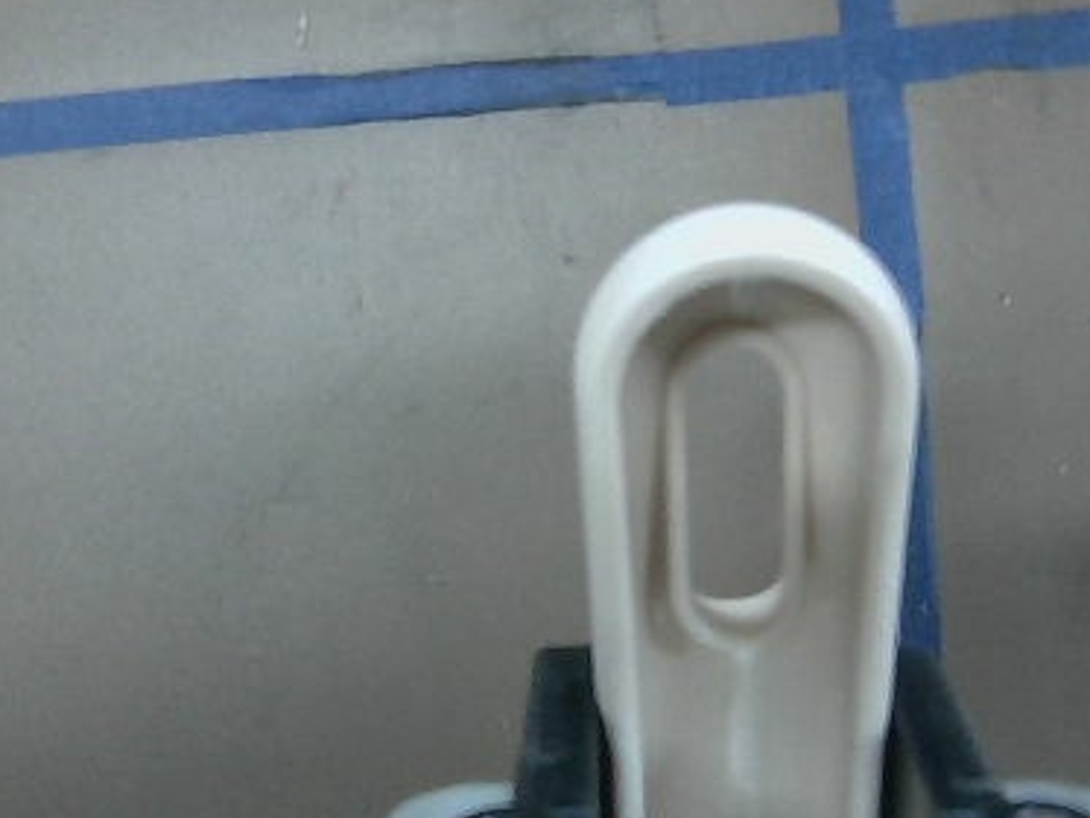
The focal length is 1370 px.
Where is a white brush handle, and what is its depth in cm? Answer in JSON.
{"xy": [740, 702], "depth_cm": 15.7}
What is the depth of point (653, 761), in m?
0.158
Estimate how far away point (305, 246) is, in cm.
25.5
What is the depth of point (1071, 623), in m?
0.246
